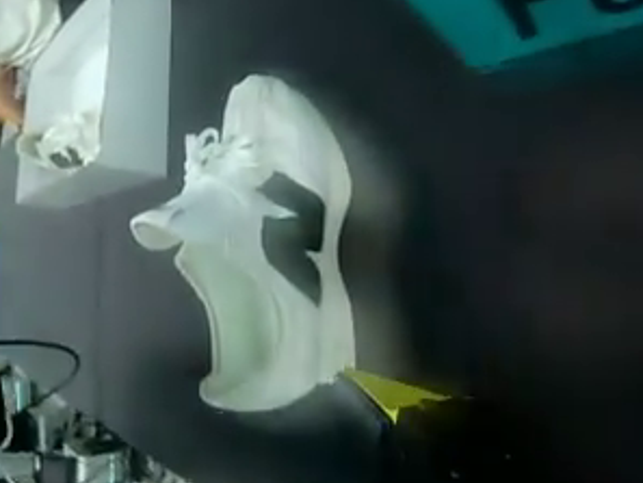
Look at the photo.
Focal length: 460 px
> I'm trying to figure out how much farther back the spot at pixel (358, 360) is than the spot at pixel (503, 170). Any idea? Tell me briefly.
Estimated 6.8 cm.
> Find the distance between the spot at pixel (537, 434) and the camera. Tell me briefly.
Roughly 27.5 cm from the viewpoint.
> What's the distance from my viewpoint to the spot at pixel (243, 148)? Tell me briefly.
It's roughly 35.7 cm from the lens.
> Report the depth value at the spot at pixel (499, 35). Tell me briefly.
About 26.1 cm from the camera.
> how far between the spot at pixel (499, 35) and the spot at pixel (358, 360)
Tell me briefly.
It's about 26.3 cm.
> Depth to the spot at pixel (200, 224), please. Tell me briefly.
It's 30.3 cm away.
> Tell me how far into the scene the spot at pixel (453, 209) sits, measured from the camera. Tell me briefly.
It's 32.8 cm away.
